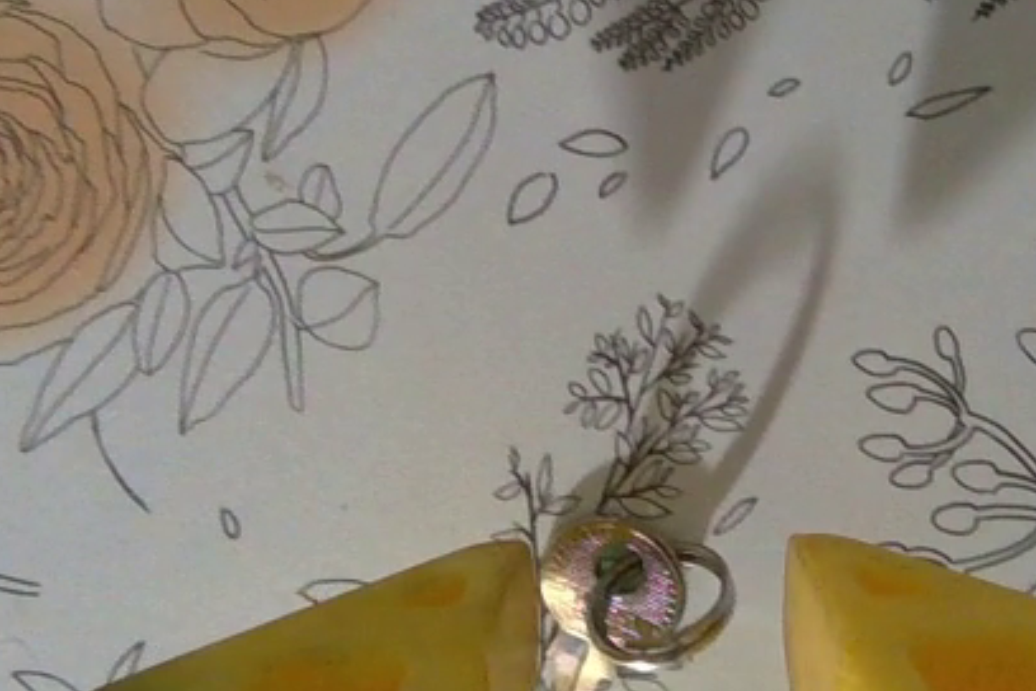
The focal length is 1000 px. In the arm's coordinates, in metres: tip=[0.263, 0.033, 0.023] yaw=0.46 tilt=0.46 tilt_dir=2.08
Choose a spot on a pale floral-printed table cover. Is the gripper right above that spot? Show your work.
Pale floral-printed table cover: at (278, 270)
Spot straight below the gripper: (664, 549)
Offset right in the image ≈ -0.040 m
Offset up in the image ≈ 0.031 m
Image right, in the arm's axes = (cos(yaw), sin(yaw)) = (cos(0.46), sin(0.46)) = (0.896, 0.444)
Image up, in the arm's axes = (-sin(yaw), cos(yaw)) = (-0.444, 0.896)
Move = offset right × image right + offset up × image up = -0.040 × (0.896, 0.444) + 0.031 × (-0.444, 0.896) = (-0.050, 0.010) m
New position = tip + move = (0.263, 0.033) + (-0.050, 0.010) = (0.213, 0.043) m
Length of the move = √((-0.050)² + 0.010²) = 0.051 m
Lined up (within 0.02 m)? 0.051 ≥ 0.02, so no
